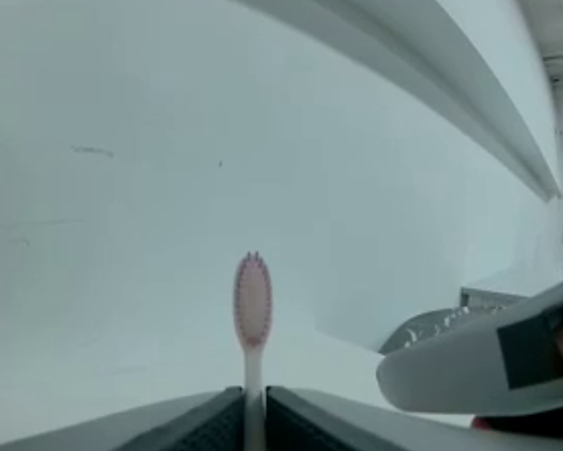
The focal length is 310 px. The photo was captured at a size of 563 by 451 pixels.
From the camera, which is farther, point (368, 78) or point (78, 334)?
point (368, 78)

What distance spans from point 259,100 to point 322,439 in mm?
460

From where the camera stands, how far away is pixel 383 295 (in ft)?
2.27

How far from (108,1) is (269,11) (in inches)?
10.19

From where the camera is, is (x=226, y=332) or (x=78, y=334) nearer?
(x=78, y=334)

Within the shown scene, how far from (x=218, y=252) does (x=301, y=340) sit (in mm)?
224

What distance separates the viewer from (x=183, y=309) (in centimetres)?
39.8

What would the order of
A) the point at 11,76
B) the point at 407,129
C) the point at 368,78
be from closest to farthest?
1. the point at 11,76
2. the point at 368,78
3. the point at 407,129

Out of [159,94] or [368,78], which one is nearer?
[159,94]

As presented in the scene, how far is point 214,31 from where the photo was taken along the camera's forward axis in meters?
0.40

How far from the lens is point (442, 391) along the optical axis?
0.10m

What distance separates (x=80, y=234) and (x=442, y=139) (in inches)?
36.35

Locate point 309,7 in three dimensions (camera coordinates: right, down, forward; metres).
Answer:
(0.060, -0.409, 0.511)

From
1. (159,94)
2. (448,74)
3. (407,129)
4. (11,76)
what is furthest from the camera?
(448,74)

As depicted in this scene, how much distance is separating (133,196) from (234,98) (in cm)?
20.5

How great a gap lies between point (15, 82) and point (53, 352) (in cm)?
32.2

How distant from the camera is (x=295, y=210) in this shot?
1.678 ft

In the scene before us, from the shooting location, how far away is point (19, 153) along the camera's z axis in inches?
10.41

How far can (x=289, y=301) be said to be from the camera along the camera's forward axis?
1.692 feet

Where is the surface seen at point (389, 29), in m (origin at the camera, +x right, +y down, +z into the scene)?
(0.270, -0.478, 0.670)

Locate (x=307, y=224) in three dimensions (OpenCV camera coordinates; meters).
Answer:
(0.046, -0.002, 0.531)

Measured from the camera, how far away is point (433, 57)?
2.680 feet

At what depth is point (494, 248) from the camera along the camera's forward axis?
1258 millimetres
